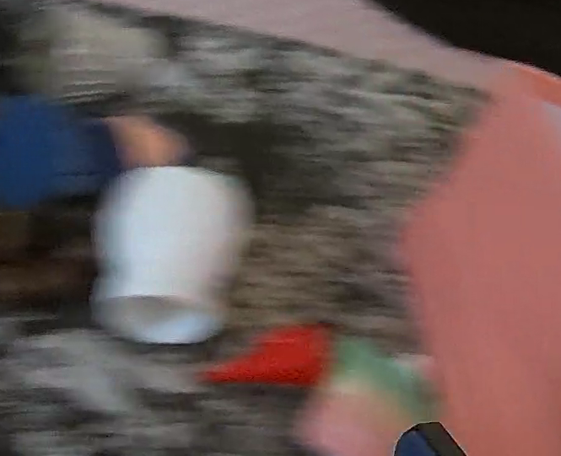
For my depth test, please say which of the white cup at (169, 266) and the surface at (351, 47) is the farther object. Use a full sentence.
Of the white cup at (169, 266) and the surface at (351, 47), the one sitting further away is the surface at (351, 47).
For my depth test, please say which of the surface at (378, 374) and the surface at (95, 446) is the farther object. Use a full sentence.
Of the surface at (378, 374) and the surface at (95, 446), the one sitting further away is the surface at (378, 374).
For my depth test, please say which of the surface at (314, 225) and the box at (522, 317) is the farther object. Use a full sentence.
Of the surface at (314, 225) and the box at (522, 317), the one sitting further away is the surface at (314, 225).
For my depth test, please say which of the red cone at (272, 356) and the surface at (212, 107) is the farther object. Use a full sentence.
Of the red cone at (272, 356) and the surface at (212, 107), the one sitting further away is the surface at (212, 107).
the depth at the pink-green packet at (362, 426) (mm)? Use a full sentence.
The pink-green packet at (362, 426) has a depth from the camera of 217 mm.
